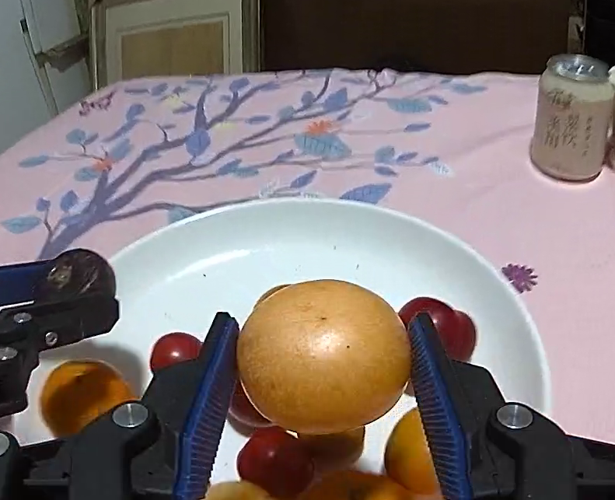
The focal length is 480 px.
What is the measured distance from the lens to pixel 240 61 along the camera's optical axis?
1.268m

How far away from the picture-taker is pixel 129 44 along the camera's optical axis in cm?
135.8

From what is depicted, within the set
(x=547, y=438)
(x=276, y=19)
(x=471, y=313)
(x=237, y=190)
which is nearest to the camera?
(x=547, y=438)

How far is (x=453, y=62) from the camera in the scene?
114.4cm

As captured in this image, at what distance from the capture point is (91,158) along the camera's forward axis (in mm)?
478

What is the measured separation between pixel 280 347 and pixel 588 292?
0.233m

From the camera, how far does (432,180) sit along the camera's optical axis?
0.372 m

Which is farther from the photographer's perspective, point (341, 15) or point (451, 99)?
point (341, 15)

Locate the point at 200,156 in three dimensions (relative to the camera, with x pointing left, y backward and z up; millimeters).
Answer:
(104, -451, 89)

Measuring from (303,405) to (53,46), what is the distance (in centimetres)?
165.8

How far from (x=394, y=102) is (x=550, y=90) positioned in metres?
0.191

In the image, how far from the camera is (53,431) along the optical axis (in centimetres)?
19.1

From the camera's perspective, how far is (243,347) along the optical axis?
0.116 m

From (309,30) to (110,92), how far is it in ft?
2.495

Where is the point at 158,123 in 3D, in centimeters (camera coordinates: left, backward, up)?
(17.2, -51.6, 14.2)

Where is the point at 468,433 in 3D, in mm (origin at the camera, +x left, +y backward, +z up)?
(-27, -75, -32)

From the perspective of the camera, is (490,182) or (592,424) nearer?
(592,424)

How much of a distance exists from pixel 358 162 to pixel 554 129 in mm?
168

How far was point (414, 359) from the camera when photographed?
0.371 feet

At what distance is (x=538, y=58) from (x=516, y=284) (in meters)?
1.040

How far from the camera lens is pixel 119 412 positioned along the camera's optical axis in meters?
0.078

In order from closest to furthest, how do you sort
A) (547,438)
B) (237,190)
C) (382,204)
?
(547,438)
(382,204)
(237,190)
